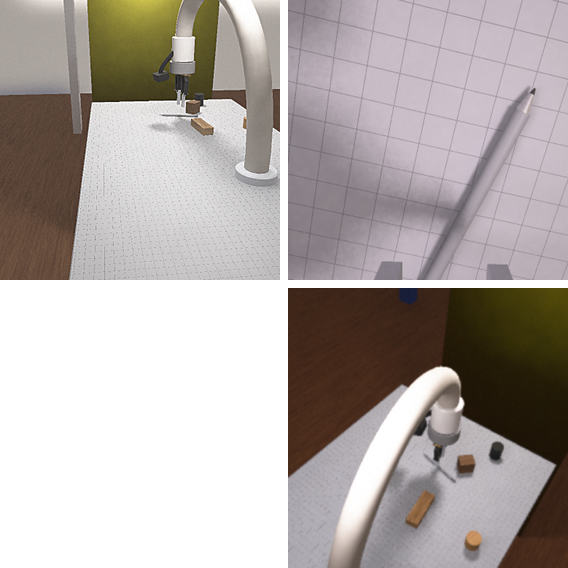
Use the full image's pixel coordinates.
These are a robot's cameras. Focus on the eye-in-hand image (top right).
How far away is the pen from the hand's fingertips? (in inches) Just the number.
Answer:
1.6
